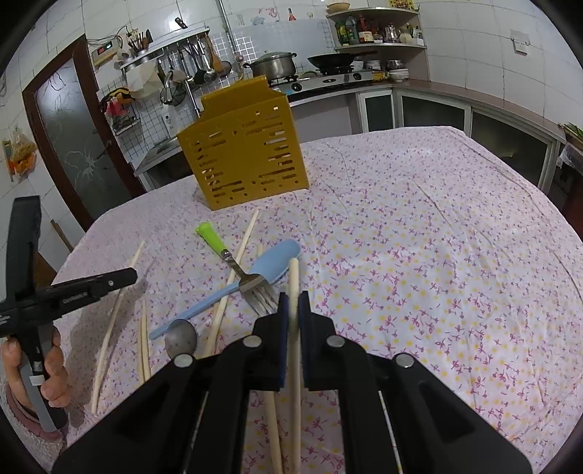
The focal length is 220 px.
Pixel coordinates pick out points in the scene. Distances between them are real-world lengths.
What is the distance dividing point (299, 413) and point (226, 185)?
284 mm

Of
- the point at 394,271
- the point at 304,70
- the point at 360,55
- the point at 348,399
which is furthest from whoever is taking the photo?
the point at 304,70

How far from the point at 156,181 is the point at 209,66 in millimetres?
797

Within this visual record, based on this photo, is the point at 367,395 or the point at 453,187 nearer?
the point at 367,395

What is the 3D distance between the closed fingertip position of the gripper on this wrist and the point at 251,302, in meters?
0.068

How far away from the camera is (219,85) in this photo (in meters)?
1.147

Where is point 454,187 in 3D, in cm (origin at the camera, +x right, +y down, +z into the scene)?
(20.6, -6.5, 22.4)

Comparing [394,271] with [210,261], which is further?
[210,261]

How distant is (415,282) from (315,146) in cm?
32.8

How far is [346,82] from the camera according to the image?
3.332 feet

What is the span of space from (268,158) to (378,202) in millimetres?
147

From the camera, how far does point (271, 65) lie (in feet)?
3.011

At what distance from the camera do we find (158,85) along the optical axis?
911mm

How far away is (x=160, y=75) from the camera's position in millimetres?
899

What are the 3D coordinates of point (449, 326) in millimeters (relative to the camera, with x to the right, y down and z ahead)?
(112, 62, 122)

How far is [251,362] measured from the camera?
2.68 inches

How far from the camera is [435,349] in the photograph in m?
0.115

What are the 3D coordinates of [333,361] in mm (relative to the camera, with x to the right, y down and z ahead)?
(15, 43, 69)

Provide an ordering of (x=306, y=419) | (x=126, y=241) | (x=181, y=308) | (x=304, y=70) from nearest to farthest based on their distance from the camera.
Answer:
(x=306, y=419)
(x=181, y=308)
(x=126, y=241)
(x=304, y=70)

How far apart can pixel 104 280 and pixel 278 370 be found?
202 millimetres

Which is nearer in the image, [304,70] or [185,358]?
[185,358]

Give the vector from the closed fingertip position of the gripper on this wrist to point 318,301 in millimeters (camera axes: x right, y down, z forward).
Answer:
(19, 12, 41)

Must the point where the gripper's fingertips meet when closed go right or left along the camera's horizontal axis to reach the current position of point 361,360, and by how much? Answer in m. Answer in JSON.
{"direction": "right", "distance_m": 0.021}

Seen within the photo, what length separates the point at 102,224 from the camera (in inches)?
17.97

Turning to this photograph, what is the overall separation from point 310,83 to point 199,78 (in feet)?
2.162

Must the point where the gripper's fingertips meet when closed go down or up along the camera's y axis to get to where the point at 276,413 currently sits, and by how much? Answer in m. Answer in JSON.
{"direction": "down", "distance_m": 0.076}

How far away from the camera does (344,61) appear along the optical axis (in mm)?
1032
